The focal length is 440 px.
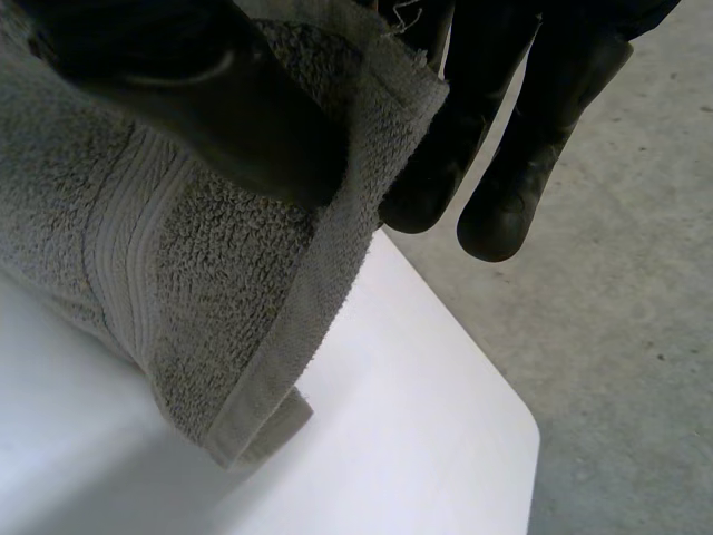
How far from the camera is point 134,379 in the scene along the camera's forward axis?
30.7 centimetres

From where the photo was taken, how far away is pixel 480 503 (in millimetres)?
484

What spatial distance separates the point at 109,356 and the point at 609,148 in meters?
0.641

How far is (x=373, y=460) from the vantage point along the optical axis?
41.3 cm

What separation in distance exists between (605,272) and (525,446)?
0.914 feet

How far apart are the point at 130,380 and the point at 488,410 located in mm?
492

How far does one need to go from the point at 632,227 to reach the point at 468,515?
1.443 feet

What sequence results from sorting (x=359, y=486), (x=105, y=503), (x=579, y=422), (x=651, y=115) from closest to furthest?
(x=105, y=503)
(x=359, y=486)
(x=651, y=115)
(x=579, y=422)

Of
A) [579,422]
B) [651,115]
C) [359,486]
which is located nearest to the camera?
[359,486]

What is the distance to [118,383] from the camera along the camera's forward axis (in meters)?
0.298

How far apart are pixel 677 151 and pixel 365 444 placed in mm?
541

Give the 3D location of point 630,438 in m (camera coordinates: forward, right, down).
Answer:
(0.668, 0.427, 0.269)

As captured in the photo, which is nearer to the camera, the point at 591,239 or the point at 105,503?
the point at 105,503

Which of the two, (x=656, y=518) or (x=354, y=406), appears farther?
(x=656, y=518)

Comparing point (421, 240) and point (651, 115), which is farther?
point (421, 240)

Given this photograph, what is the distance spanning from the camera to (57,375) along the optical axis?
276mm

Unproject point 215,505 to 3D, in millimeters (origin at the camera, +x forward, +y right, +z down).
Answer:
(292, -92, 162)

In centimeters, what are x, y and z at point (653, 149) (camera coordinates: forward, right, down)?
(57.8, 40.0, -15.1)

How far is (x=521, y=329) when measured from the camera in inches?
27.83

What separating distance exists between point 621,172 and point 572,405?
366 millimetres

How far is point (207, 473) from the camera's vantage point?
301 mm

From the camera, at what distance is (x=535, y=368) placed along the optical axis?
2.330 feet

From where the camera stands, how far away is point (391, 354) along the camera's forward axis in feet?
1.780
